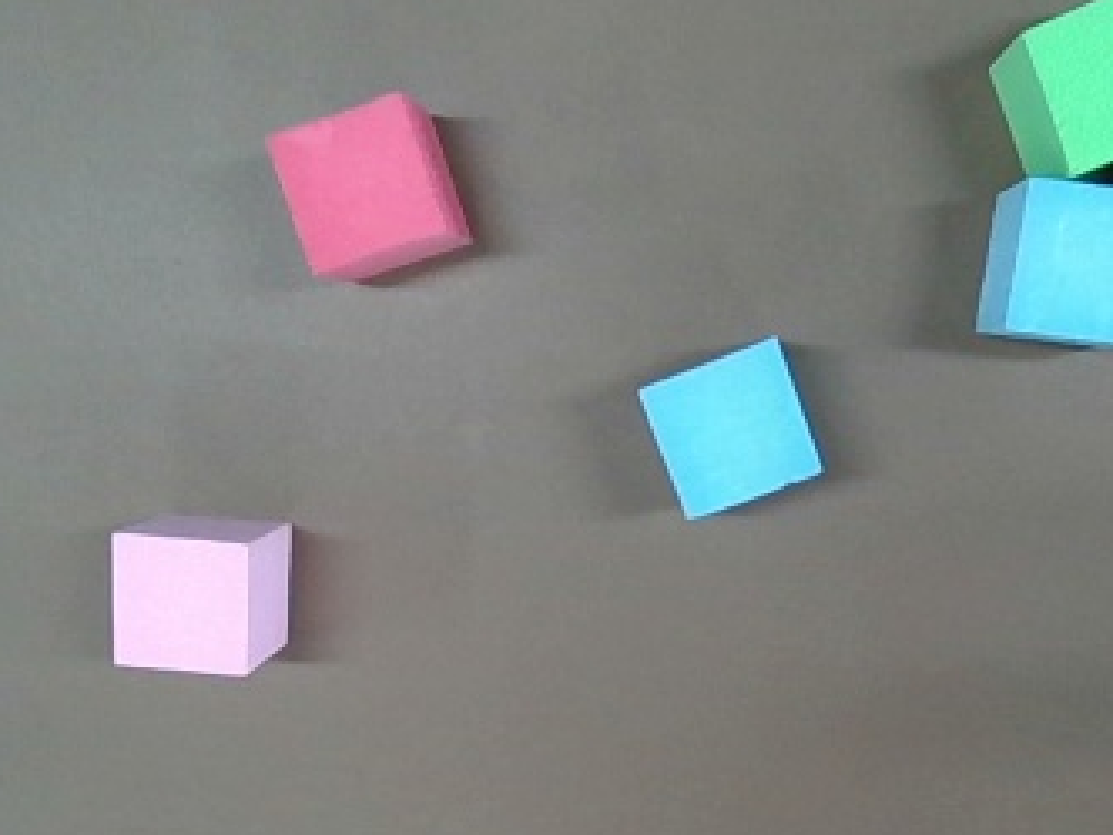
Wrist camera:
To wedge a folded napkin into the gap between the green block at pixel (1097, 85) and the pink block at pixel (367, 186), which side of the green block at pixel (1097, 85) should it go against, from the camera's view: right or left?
Left
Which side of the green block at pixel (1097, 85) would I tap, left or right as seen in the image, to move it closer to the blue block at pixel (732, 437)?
Right
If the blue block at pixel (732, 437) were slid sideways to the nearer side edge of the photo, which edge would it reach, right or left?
Right
